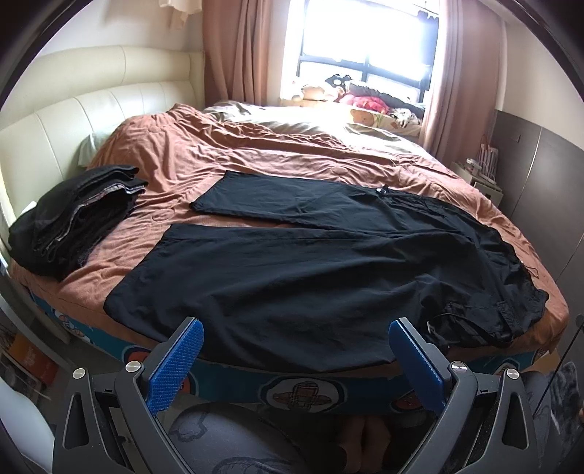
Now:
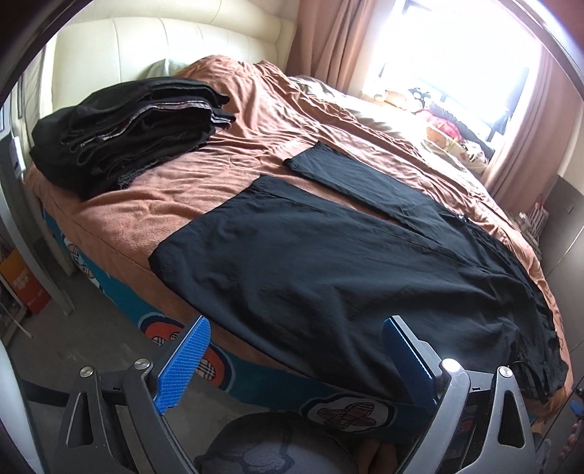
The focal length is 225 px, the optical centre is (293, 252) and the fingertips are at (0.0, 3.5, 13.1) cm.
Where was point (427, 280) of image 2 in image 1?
[311, 266]
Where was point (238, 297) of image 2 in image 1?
[154, 317]
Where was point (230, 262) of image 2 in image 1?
[148, 297]
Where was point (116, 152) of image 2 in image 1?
[70, 244]
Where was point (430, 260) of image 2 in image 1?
[316, 247]
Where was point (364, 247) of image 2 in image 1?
[246, 257]
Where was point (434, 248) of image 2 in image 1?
[321, 236]
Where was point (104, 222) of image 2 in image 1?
[76, 293]
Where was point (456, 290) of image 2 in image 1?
[346, 267]
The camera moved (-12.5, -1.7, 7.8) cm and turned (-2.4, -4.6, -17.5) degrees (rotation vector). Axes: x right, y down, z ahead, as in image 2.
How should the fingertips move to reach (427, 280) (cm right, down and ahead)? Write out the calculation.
Same point in image 1: (311, 266)
Lens distortion: too large to triangulate
Depth by eye: about 23.8 cm
Right of the camera: about 16.4 cm
Down from the camera: about 3.3 cm
Offset = (right, down, depth) - fingertips = (16.4, 3.3, 23.8) - (0.0, 3.5, 13.1) = (16.4, -0.2, 10.7) cm
Would closing now pinch that exact spot? no
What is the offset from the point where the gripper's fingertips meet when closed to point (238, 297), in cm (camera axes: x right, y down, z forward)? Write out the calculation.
Same point in image 1: (154, 317)
Lens distortion: too large to triangulate
Depth by eye: about 16.6 cm
Right of the camera: about -4.2 cm
Down from the camera: about 3.4 cm
Offset = (right, down, depth) - fingertips = (-4.2, 3.4, 16.6) - (0.0, 3.5, 13.1) = (-4.2, -0.1, 3.5) cm
Would closing now pinch that exact spot? no
